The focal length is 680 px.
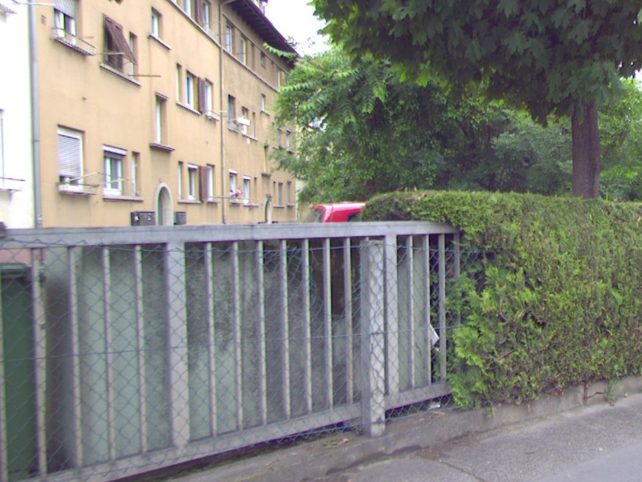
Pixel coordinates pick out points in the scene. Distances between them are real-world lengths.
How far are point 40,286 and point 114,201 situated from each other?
14325 mm

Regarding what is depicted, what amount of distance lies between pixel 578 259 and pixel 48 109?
12290 mm

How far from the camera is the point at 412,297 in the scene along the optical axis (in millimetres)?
4371

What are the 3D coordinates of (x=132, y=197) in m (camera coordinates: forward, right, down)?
(18.39, -4.70, -1.06)

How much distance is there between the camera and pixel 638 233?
5188mm

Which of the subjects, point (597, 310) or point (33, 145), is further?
point (33, 145)

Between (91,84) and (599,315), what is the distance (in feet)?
45.9

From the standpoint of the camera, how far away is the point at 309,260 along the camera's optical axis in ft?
12.3

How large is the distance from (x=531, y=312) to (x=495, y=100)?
2.22 meters

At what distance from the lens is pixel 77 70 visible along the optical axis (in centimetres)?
1566

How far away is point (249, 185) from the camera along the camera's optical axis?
31465 millimetres

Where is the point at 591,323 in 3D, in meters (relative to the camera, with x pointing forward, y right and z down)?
(4.82, 2.01, 0.60)

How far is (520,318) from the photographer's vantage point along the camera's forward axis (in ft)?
14.3

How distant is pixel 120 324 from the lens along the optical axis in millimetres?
3396

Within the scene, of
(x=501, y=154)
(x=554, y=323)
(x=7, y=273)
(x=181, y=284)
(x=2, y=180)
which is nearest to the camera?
(x=7, y=273)

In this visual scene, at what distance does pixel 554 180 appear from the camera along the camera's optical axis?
1297cm

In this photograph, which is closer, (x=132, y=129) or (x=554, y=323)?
(x=554, y=323)

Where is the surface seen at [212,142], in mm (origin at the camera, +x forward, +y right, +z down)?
(26211, -3889, -3518)

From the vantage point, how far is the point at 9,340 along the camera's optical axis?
330 centimetres

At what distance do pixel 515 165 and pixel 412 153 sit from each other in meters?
2.09

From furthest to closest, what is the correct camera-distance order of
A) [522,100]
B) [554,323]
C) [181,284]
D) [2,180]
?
[2,180]
[522,100]
[554,323]
[181,284]

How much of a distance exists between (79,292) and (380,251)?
5.09ft

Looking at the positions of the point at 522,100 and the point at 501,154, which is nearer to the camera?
the point at 522,100
